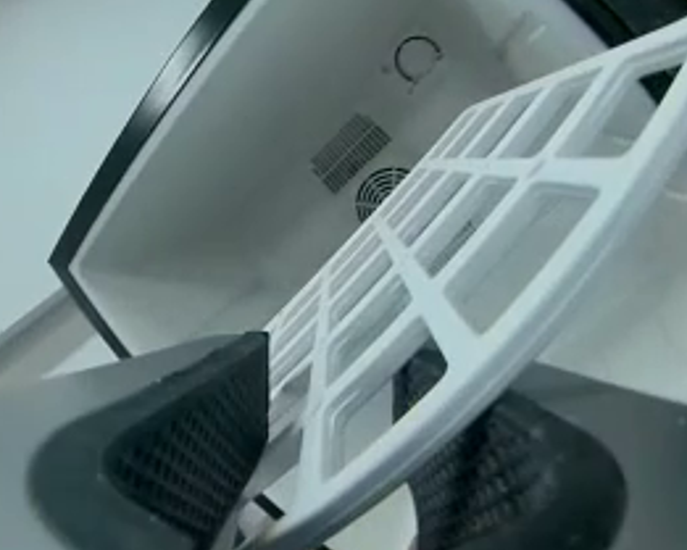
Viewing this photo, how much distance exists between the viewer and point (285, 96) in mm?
308

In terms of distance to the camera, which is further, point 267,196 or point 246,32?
point 267,196

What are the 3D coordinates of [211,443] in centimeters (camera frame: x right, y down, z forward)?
(-3.1, 4.2, 9.8)

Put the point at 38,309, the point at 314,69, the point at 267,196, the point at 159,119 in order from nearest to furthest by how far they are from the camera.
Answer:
the point at 159,119 < the point at 314,69 < the point at 267,196 < the point at 38,309

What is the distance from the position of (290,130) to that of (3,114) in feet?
4.415

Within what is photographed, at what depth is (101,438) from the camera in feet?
0.209

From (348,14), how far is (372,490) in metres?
0.290

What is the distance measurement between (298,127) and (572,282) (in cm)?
38.0

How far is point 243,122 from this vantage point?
0.290 meters

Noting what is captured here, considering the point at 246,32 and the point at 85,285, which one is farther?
the point at 85,285

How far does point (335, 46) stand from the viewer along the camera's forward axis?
29.2 cm

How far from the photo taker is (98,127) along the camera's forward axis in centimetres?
116.8

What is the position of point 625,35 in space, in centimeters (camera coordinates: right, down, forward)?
(10.7, -7.9, 11.0)

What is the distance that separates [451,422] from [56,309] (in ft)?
4.489

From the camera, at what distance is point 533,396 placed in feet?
0.263

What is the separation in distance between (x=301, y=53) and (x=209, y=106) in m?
0.085

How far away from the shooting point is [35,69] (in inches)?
43.22

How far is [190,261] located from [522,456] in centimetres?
38.6

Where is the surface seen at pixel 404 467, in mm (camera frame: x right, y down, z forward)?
(12, 40, 84)

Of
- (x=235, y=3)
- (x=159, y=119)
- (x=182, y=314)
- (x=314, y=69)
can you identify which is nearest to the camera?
(x=235, y=3)

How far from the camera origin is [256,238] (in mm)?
479

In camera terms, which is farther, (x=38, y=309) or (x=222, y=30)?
(x=38, y=309)

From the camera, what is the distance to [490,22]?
21.7 centimetres
